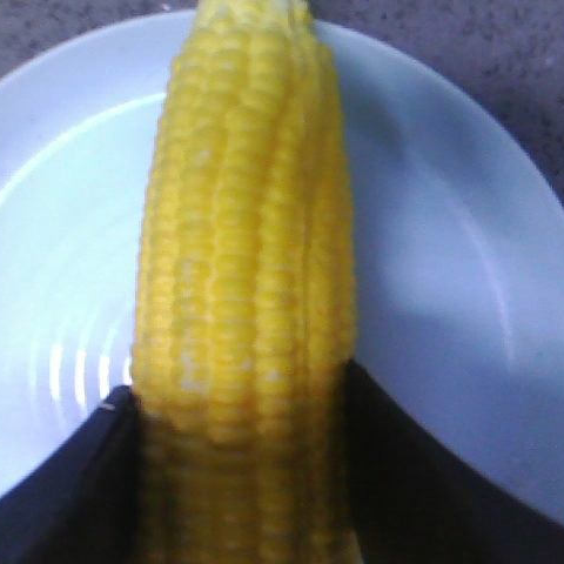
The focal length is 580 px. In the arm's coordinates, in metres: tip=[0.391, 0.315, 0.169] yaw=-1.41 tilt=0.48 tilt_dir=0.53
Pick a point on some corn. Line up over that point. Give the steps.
Corn: pixel (246, 304)
Going straight down, the gripper lands at: (248, 427)
Error right in the image: about 0.003 m
Error up in the image: about 0.024 m
Image right, in the arm's axes = (cos(yaw), sin(yaw)) = (cos(-1.41), sin(-1.41)) = (0.160, -0.987)
Image up, in the arm's axes = (-sin(yaw), cos(yaw)) = (0.987, 0.160)
Move = error right * image right + error up * image up = 0.003 * (0.160, -0.987) + 0.024 * (0.987, 0.160) = (0.024, 0.001) m
Goal = tip + move = (0.391, 0.315) + (0.024, 0.001) = (0.415, 0.316) m
Length of the move = sqrt(0.024^2 + 0.001^2) = 0.024 m
Lined up before the move (within 0.02 m)? 0.024 >= 0.02, so no
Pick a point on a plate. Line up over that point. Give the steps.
Plate: pixel (0, 259)
Going straight down, the gripper lands at: (248, 427)
Error right in the image: about -0.077 m
Error up in the image: about 0.040 m
Image right, in the arm's axes = (cos(yaw), sin(yaw)) = (cos(-1.41), sin(-1.41)) = (0.160, -0.987)
Image up, in the arm's axes = (-sin(yaw), cos(yaw)) = (0.987, 0.160)
Move = error right * image right + error up * image up = -0.077 * (0.160, -0.987) + 0.040 * (0.987, 0.160) = (0.027, 0.082) m
Goal = tip + move = (0.391, 0.315) + (0.027, 0.082) = (0.418, 0.397) m
Length of the move = sqrt(0.027^2 + 0.082^2) = 0.086 m
Lined up before the move (within 0.02 m)? 0.086 >= 0.02, so no
